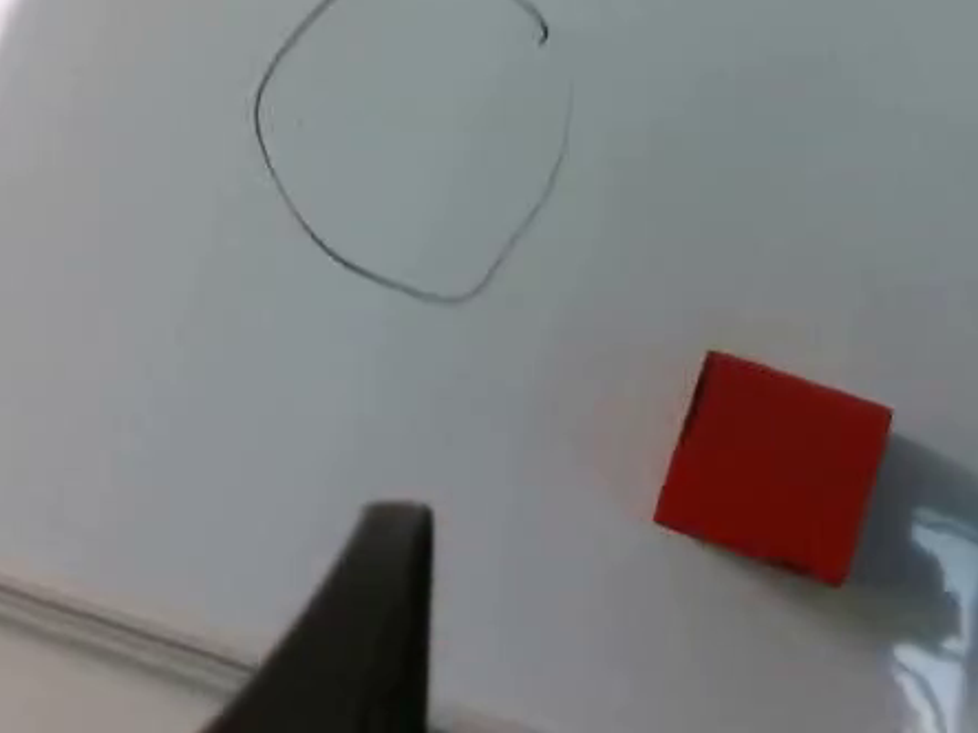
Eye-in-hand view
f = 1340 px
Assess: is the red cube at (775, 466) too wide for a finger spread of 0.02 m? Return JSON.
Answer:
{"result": true}
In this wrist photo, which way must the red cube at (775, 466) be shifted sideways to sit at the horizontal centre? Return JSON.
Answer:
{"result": "left"}
